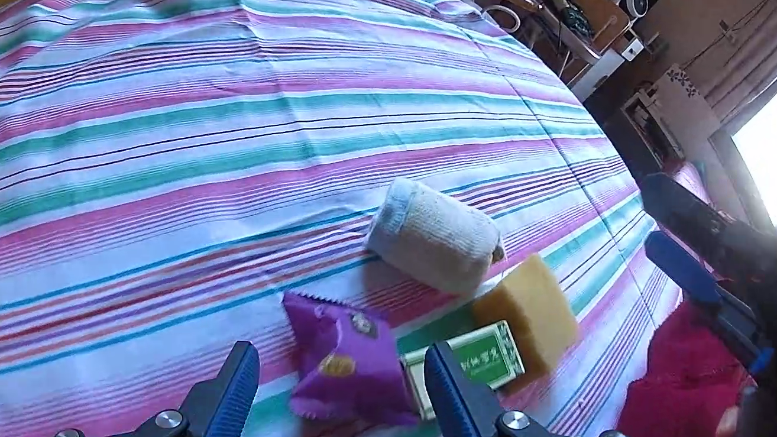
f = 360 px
How far does the striped cloth lie from the point of view of this shot? Roughly is fine.
Answer:
17 centimeters.
How wide is the rolled sock, so I know how far to open the claw? Roughly is fine.
Answer:
7 centimeters.
Of the purple snack packet and the rolled sock, which is a longer way from the camera?
Answer:
The rolled sock.
What's the length of the vector from the yellow sponge @ (x=530, y=312) to the purple snack packet @ (x=349, y=365)? Roughly is fine.
Answer:
11 centimeters.
How far is the rolled sock @ (x=435, y=238) from the striped cloth @ (x=113, y=170)? Roughly is fine.
Answer:
18 centimeters.
